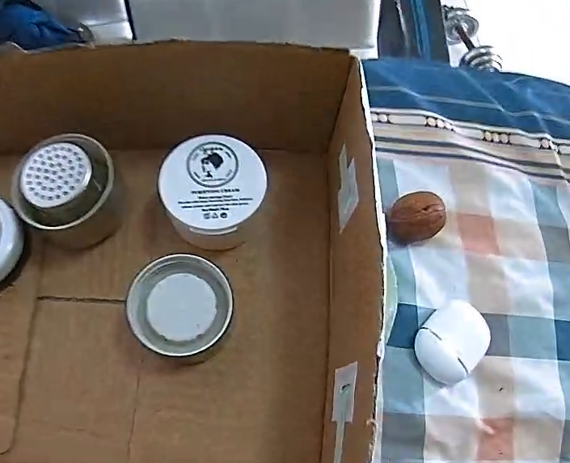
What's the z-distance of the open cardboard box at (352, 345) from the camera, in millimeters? 250 millimeters
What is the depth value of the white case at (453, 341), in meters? 0.31 meters
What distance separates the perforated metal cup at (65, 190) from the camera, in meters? 0.28 meters
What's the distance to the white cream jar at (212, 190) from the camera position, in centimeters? 30 centimeters
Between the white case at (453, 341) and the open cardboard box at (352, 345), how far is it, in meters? 0.09 meters
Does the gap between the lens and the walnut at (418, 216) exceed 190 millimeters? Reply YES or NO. YES
